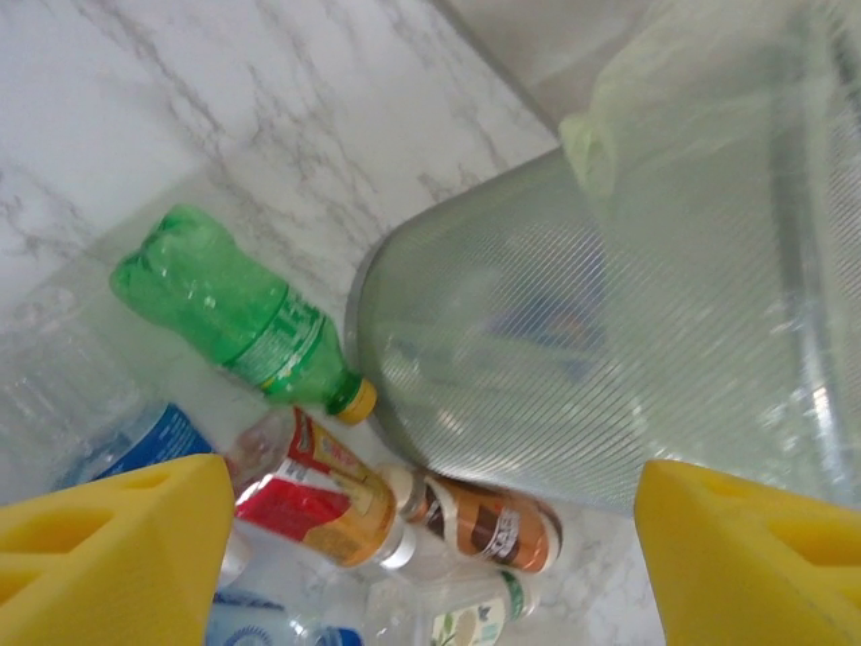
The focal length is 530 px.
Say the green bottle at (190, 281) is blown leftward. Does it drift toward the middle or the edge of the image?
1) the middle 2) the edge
2
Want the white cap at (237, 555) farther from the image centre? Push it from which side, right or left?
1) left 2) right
2
